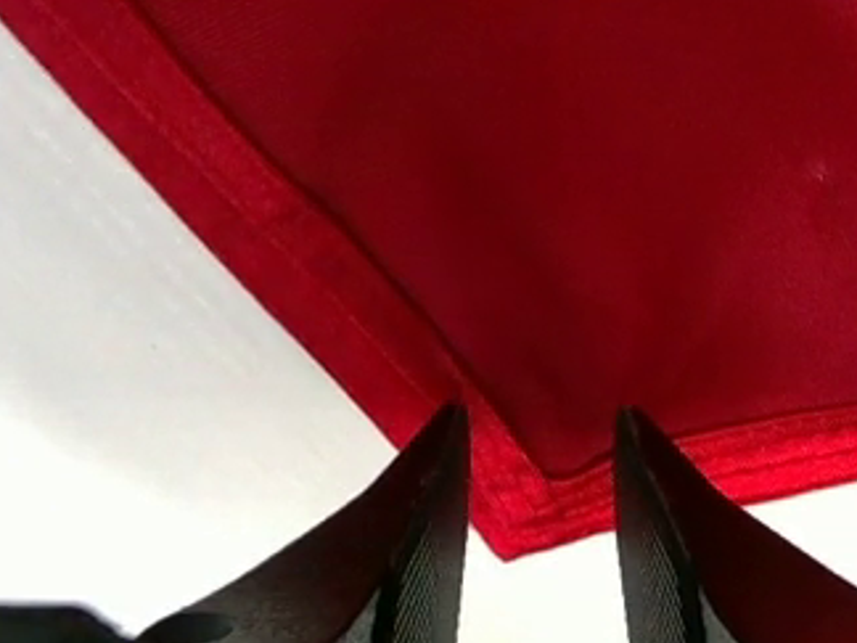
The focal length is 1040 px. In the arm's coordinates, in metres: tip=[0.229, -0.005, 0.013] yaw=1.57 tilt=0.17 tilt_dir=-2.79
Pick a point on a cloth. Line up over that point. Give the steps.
Cloth: pixel (855, 72)
Where the gripper would land: (538, 416)
Offset right in the image ~ 0.036 m
Offset up in the image ~ 0.055 m
Image right, in the arm's axes = (cos(yaw), sin(yaw)) = (cos(1.57), sin(1.57)) = (0.001, 1.000)
Image up, in the arm's axes = (-sin(yaw), cos(yaw)) = (-1.000, 0.001)
Move = offset right * image right + offset up * image up = 0.036 * (0.001, 1.000) + 0.055 * (-1.000, 0.001) = (-0.055, 0.036) m
Goal = tip + move = (0.229, -0.005) + (-0.055, 0.036) = (0.174, 0.031) m
Distance to move = sqrt((-0.055)**2 + 0.036**2) = 0.066 m
Lined up before the move (within 0.02 m)? 0.066 >= 0.02, so no
